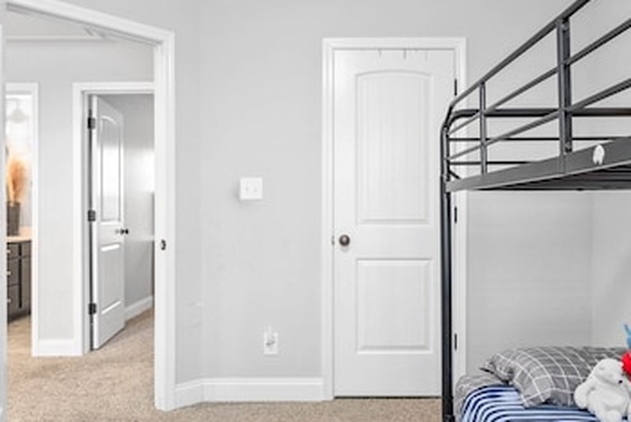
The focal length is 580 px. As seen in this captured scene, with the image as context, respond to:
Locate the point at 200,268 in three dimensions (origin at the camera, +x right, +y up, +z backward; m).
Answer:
(-0.65, -0.32, -3.28)

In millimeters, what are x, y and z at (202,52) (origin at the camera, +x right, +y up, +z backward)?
(-641, 900, -3288)

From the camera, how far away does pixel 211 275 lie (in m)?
3.29

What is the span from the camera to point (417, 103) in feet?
10.8

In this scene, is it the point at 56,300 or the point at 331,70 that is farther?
the point at 56,300

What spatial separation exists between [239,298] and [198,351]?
0.37 meters

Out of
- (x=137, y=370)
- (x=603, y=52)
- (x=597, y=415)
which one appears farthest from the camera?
(x=137, y=370)

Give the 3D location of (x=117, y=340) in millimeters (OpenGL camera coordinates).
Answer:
(-1594, -1044, -4712)

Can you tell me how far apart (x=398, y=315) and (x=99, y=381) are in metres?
1.90

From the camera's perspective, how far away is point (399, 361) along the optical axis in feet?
10.8

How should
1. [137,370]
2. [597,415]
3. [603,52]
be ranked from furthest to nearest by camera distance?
[137,370] > [603,52] > [597,415]

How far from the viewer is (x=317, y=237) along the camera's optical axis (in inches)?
130

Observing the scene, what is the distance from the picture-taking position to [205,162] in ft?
10.8

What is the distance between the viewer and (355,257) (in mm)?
3306

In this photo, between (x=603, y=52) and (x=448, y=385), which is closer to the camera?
(x=448, y=385)

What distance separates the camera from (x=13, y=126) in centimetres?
596

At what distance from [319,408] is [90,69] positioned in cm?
291

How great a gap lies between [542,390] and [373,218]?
1.69 meters

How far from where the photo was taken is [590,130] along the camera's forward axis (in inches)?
127

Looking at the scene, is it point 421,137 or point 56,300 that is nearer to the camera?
point 421,137

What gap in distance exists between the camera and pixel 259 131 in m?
3.29

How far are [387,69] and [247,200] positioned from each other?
1095 millimetres

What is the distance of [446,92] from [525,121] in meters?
0.47
